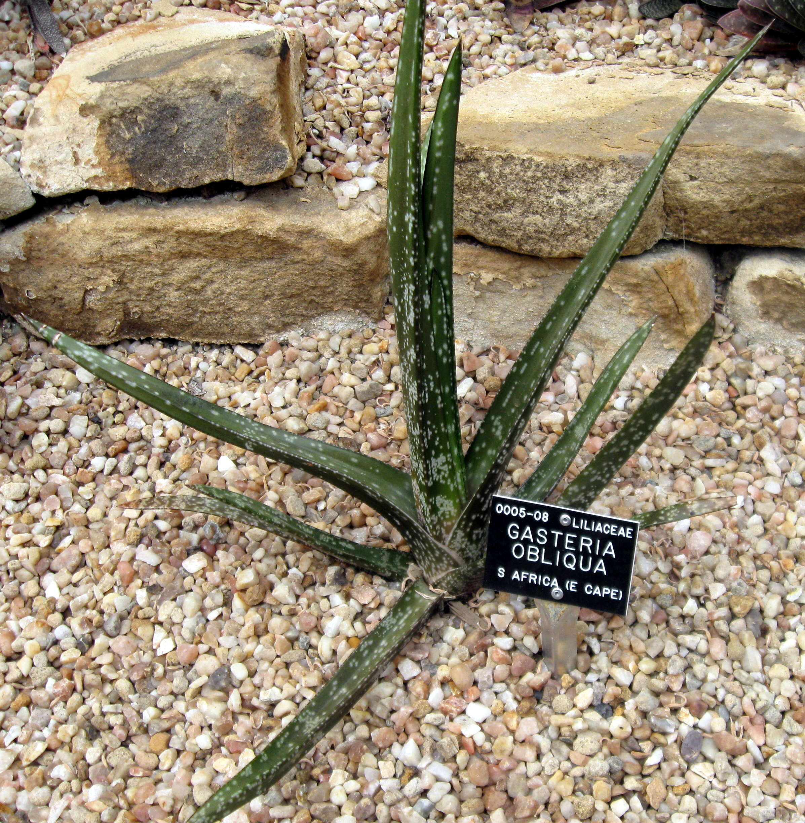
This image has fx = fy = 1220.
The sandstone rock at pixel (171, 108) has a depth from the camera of 36.7 inches.
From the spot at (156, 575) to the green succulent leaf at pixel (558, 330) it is 13.6 inches.
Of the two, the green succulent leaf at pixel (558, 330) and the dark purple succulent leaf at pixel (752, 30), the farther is the dark purple succulent leaf.
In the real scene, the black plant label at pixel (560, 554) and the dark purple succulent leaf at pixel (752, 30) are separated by 19.9 inches, point to point.
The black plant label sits 29.4 inches from the camera.
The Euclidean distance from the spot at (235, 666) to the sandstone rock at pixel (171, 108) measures 16.6 inches.
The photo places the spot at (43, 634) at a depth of 33.4 inches.
